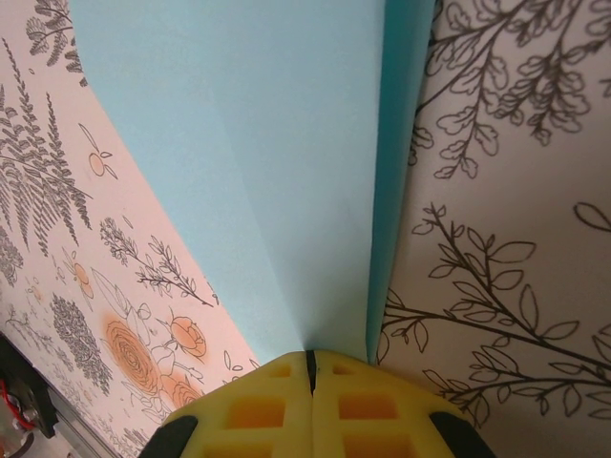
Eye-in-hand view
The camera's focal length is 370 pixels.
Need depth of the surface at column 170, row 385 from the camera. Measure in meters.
0.152 meters
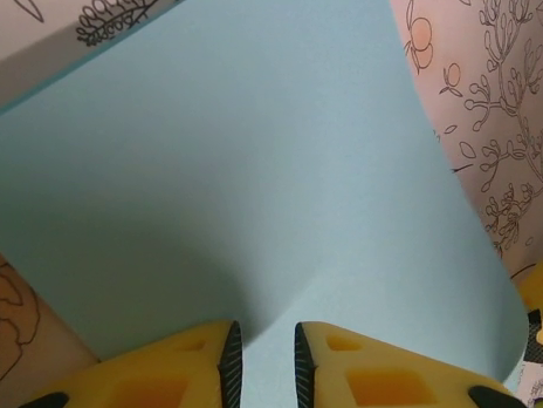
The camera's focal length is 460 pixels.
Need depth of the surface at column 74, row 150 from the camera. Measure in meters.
0.069 meters
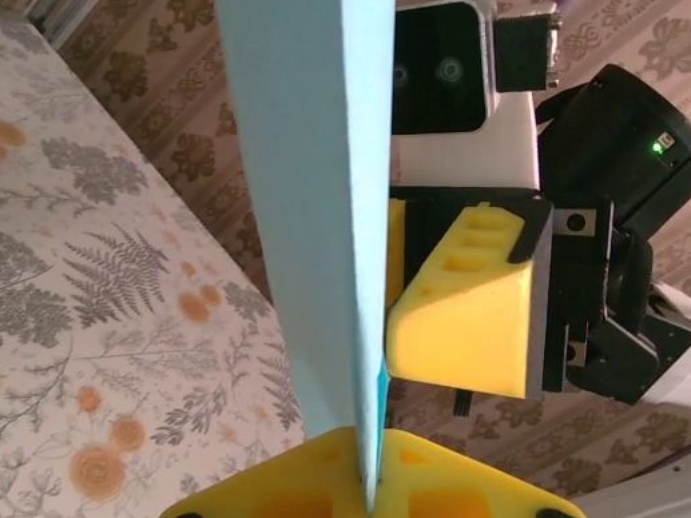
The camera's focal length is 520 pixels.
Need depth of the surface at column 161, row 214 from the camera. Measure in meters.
0.614 meters
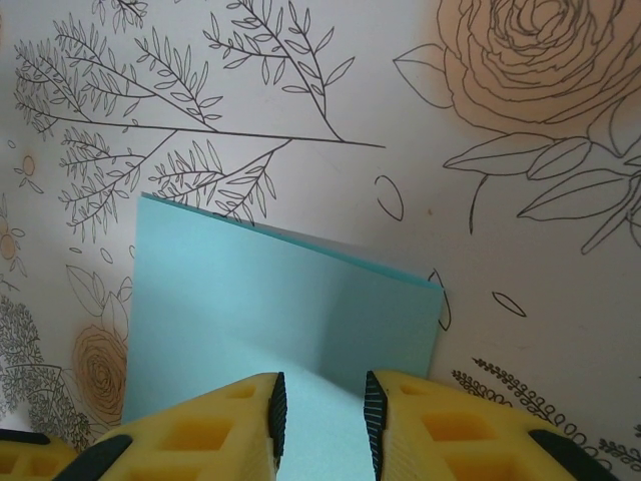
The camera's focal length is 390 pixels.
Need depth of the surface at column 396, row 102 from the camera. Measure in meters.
0.084 meters
